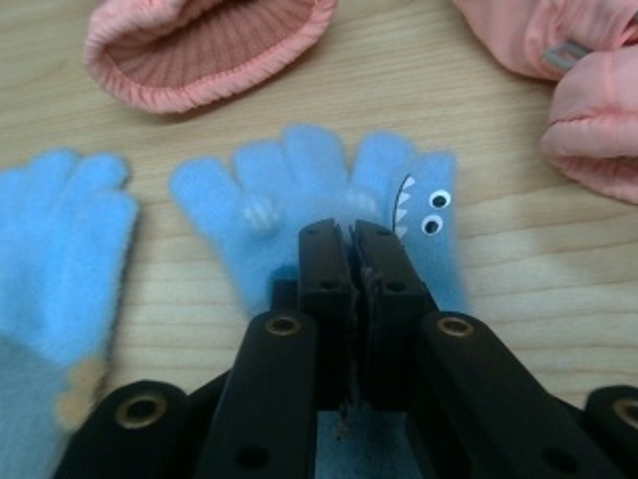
Between the spot at pixel (349, 300) and the spot at pixel (14, 186), the greater distance from the camera belongs to the spot at pixel (14, 186).
The 3D distance between the spot at pixel (475, 176) and the spot at pixel (411, 270) comes to 7.4 cm.
As the crow flies, the spot at pixel (14, 186) to the spot at pixel (18, 122) is 5.1 cm.
